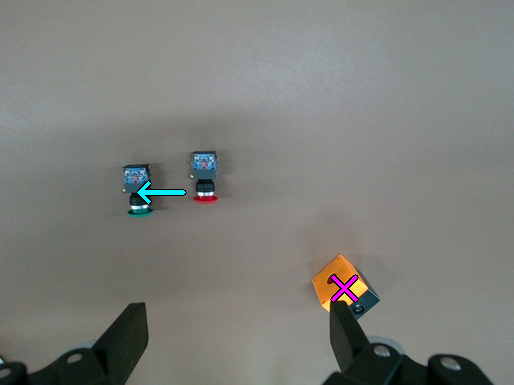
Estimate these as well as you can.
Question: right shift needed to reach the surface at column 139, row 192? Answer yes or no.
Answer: no

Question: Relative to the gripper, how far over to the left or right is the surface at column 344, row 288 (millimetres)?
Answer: right: 146 millimeters

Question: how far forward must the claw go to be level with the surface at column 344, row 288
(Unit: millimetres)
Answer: ~305 millimeters

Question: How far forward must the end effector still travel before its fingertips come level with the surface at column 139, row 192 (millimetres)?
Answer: ~325 millimeters

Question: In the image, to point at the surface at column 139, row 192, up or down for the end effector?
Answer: up

